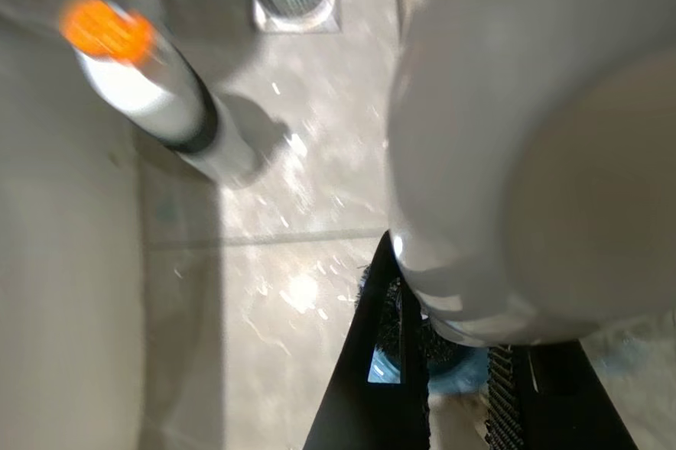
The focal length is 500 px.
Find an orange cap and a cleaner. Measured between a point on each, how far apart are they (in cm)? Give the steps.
Orange cap: at (104, 33), depth ≈ 27.6 cm
Cleaner: at (141, 75), depth ≈ 30.2 cm
Gap in the image plane ≈ 1.6 cm
Depth gap = 30.2 − 27.6 = 2.6 cm
Straight-line distance = √(gap in the image plane² + depth gap²) = √(1.6² + 2.6²) = 3.1 cm
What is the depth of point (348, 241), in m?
0.554
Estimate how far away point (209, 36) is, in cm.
56.4
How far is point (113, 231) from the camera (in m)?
0.493
